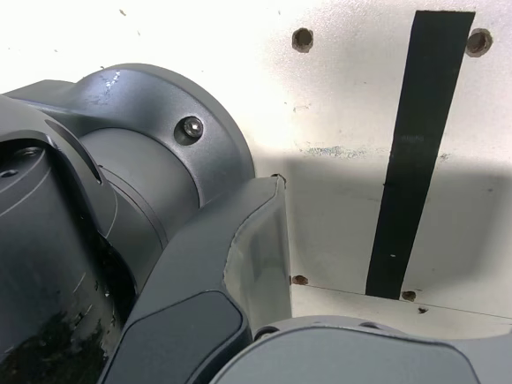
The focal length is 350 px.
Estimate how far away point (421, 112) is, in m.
0.142
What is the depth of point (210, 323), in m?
0.068
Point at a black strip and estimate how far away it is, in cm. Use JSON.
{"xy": [440, 33], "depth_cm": 12.5}
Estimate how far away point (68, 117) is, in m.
0.147
